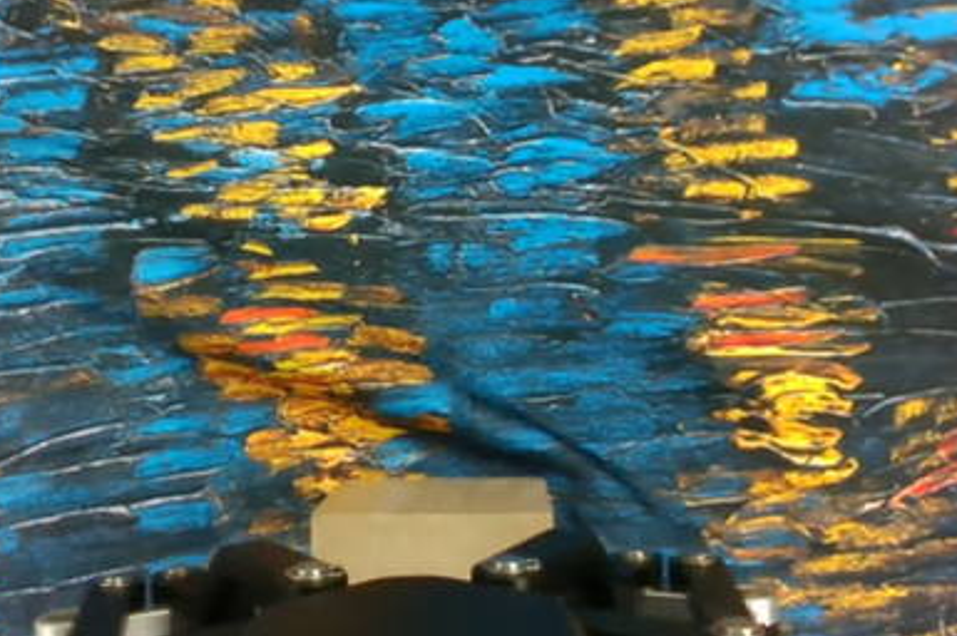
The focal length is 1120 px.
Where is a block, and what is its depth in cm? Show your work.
Location: (398, 525)
Opposite edges: (311, 534), (552, 523)
Size in the image = √((552 − 311)² + (534 − 523)²) = 241 px
Actual size ≈ 5.9 cm
Depth = focal length × actual size ÷ size in the image = 1120 × 5.9 ÷ 241 = 27.4 cm
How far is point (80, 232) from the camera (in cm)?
34.2
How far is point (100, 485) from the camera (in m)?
0.34
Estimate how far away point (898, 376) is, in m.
0.33
